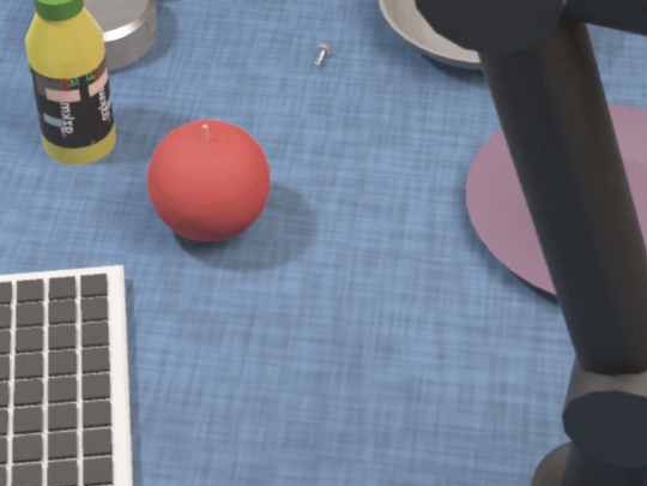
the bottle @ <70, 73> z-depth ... 92.0 cm
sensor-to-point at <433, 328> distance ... 88.5 cm
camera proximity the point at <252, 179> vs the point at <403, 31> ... The point at <252, 179>
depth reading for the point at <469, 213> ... 93.0 cm
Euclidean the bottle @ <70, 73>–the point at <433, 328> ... 27.3 cm
